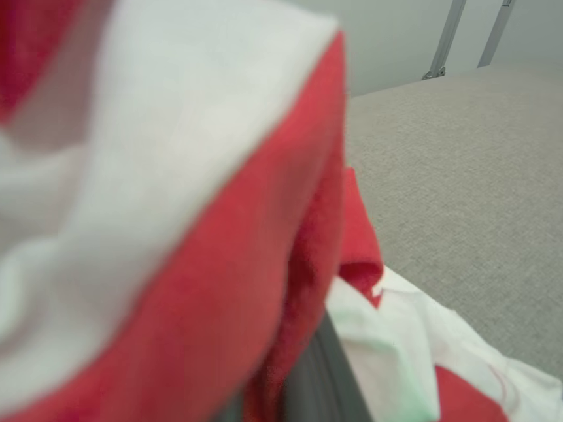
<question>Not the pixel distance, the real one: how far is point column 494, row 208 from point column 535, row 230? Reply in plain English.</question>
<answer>Around 0.033 m, point to point.</answer>
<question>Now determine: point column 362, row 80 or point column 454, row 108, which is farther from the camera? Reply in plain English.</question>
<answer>Point column 362, row 80.</answer>
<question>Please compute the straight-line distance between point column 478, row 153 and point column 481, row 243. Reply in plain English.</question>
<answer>Around 0.138 m.</answer>
